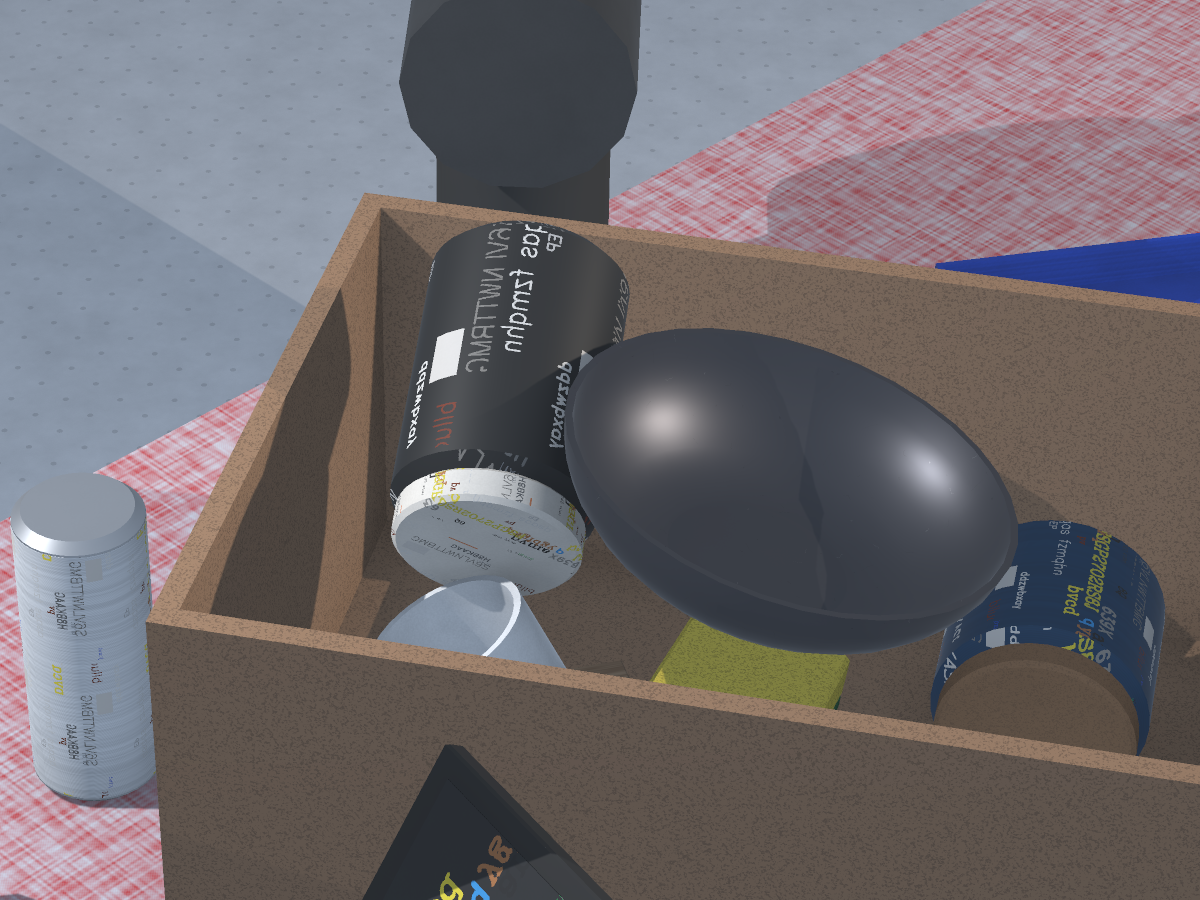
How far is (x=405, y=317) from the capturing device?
1.562 meters

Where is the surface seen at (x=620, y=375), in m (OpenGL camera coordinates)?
(0.008, 0.029, -1.417)

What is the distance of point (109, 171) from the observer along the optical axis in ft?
11.214

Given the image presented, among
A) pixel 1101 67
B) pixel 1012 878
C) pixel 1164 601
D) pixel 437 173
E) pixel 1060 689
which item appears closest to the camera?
pixel 1012 878

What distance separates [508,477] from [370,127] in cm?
215.3

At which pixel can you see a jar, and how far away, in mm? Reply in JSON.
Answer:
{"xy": [1058, 645], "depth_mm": 1434}

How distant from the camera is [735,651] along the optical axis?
4.829 ft

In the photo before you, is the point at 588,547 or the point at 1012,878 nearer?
the point at 1012,878

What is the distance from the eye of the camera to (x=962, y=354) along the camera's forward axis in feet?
4.960

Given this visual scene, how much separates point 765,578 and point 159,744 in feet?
0.791

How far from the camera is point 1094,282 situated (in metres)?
1.798

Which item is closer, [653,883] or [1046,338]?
[653,883]

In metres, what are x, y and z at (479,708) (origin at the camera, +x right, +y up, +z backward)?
(-0.043, -0.093, -1.293)

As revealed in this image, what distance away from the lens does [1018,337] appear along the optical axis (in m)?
1.501

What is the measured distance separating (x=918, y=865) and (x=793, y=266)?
0.311 meters

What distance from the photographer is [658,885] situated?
132.4cm

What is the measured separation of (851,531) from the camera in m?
1.433

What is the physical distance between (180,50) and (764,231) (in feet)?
6.102
